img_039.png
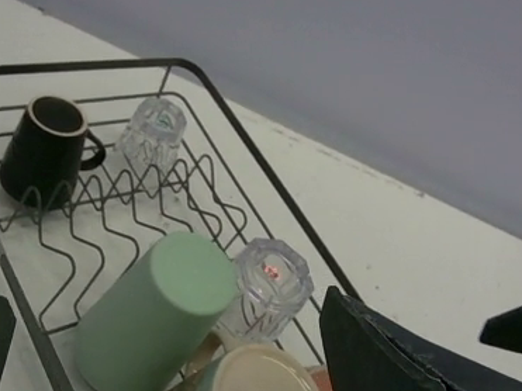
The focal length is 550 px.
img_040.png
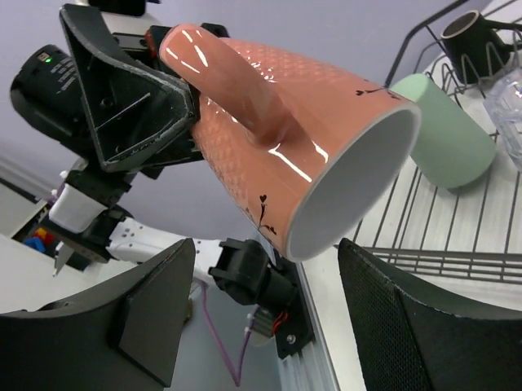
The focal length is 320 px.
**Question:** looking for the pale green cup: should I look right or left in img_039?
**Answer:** left

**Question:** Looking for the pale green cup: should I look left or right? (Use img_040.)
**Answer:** right

